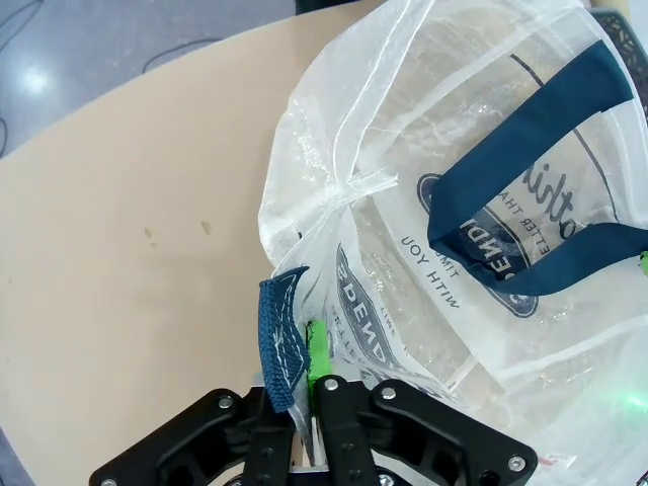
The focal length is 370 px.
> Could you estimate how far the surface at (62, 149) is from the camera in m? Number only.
0.319
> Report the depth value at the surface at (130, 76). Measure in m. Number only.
1.180
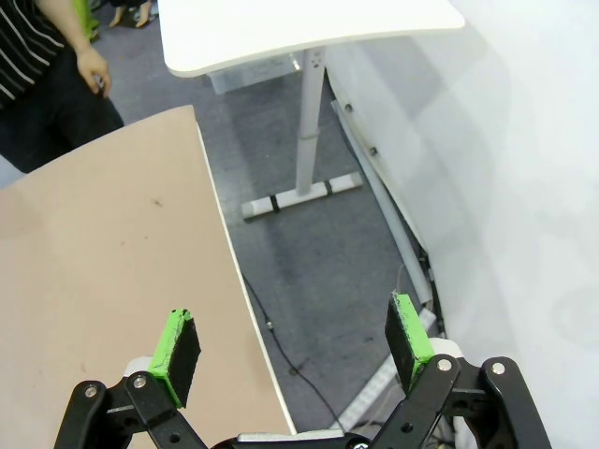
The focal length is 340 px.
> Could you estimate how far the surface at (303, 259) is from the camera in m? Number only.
1.329
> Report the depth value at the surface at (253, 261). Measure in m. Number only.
1.314
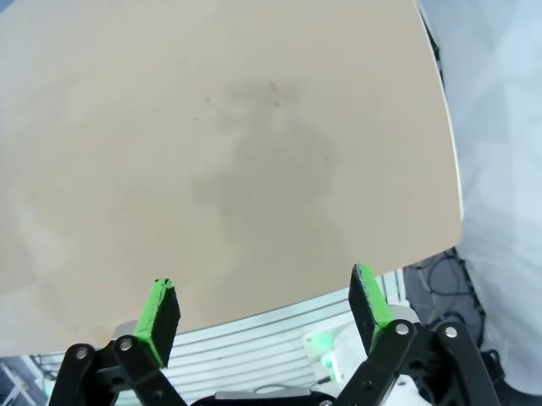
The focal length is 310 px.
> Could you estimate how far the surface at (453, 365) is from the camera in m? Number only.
0.072
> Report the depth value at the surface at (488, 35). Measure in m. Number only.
0.772
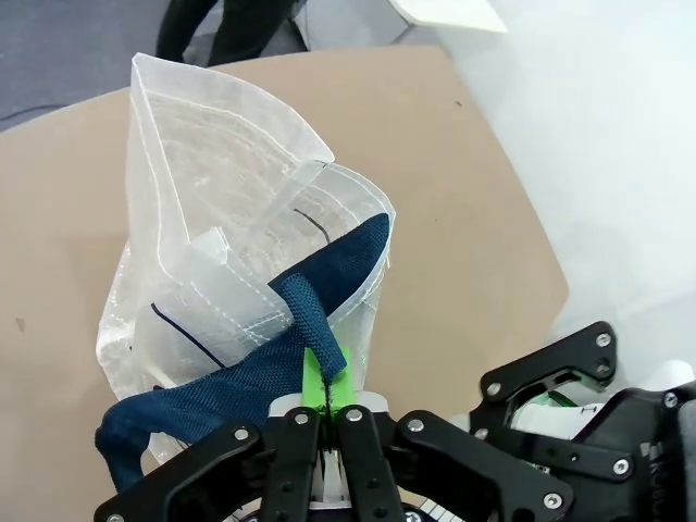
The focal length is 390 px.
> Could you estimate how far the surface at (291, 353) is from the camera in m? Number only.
0.146
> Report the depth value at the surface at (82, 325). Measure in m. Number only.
0.284
